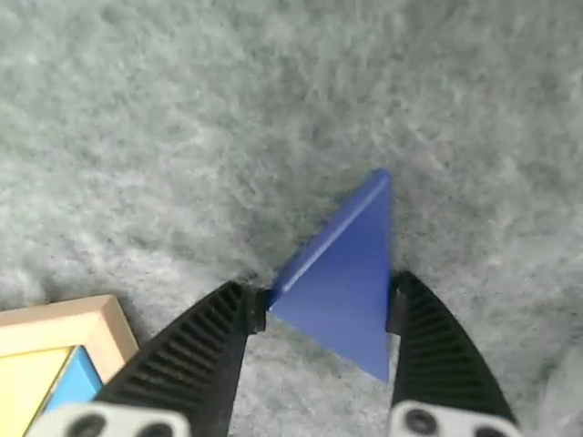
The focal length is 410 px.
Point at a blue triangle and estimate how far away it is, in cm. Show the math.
Position in the image: (331, 290)
Edge pixels: (279, 273), (389, 275)
Size in the image = sqrt((389 - 279)^2 + (275 - 273)^2) = 110 px
Physical size ≈ 3.0 cm
Depth = focal length * physical size / size in the image = 410 * 3.0 / 110 = 11.2 cm
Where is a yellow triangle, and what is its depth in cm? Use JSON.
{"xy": [29, 375], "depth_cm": 12.5}
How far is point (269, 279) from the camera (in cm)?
11.7
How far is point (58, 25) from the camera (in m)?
0.10
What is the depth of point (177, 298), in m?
0.12
